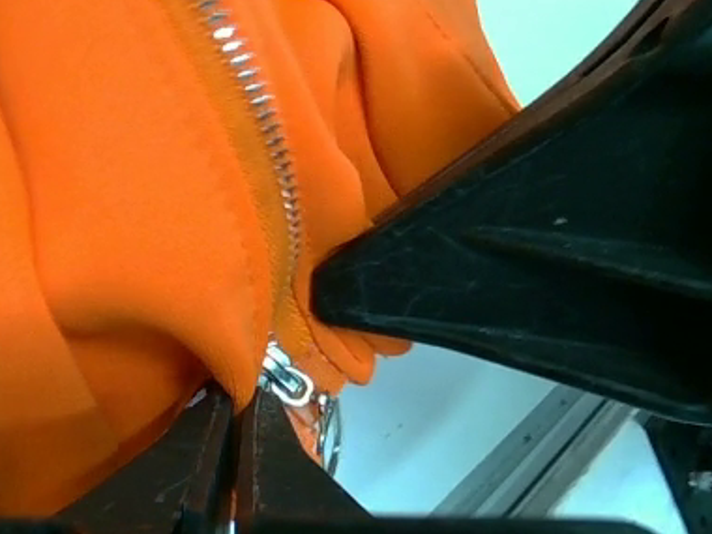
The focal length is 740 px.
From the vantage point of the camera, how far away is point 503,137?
0.147 metres

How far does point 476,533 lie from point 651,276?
0.367 ft

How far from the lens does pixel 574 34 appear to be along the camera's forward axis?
45.2 cm

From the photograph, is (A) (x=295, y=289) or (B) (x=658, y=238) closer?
(B) (x=658, y=238)

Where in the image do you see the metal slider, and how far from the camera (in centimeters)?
[293, 373], 15.8 centimeters

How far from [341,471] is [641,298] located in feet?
0.417

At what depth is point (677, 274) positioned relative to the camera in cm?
13.4

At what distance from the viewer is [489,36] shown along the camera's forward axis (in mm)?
383

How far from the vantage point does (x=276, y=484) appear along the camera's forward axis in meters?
0.090

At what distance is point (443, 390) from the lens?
0.938ft

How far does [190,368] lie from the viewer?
0.454 feet

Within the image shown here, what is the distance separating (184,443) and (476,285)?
70 mm

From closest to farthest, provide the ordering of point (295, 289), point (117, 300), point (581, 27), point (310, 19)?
point (117, 300) < point (295, 289) < point (310, 19) < point (581, 27)

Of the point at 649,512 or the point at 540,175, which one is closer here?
the point at 540,175

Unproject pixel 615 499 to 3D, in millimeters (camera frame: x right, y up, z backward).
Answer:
(117, -106, -343)

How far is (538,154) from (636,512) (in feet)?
0.888

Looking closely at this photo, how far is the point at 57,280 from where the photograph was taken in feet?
0.404

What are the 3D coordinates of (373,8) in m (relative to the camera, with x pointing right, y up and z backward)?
(0.004, 0.070, -0.209)
